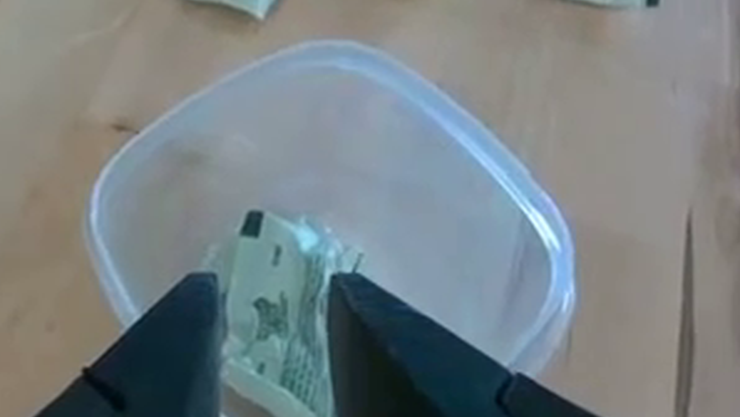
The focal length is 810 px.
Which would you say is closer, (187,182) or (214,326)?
(214,326)

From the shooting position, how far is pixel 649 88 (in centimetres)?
26.5

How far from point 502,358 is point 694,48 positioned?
134mm

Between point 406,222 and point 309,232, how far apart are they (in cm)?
2.5

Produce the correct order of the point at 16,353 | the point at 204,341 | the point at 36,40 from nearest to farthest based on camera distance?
the point at 204,341, the point at 16,353, the point at 36,40

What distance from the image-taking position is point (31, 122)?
226 millimetres

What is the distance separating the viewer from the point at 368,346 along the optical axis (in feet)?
0.284

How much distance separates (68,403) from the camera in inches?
2.64

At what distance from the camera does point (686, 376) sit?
0.718 ft

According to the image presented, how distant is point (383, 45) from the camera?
25.9 centimetres

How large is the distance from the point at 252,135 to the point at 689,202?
12.4cm

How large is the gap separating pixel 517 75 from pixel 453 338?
7.25 inches

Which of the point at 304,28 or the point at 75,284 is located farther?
the point at 304,28

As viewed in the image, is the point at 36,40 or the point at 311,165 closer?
the point at 311,165

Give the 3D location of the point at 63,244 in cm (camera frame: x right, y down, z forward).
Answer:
(-8.3, 1.0, 20.9)

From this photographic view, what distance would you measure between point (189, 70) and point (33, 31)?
53 millimetres

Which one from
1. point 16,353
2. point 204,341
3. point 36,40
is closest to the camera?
point 204,341

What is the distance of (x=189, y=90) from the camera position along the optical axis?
0.786 feet

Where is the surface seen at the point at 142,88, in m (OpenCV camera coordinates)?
(-0.069, -0.037, 0.238)

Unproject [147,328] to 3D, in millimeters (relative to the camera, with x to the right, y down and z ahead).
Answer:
(-24, 13, 85)

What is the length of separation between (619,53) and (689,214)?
0.189 feet

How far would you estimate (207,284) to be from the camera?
10.2cm

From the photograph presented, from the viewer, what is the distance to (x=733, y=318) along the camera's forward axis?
22.9 cm
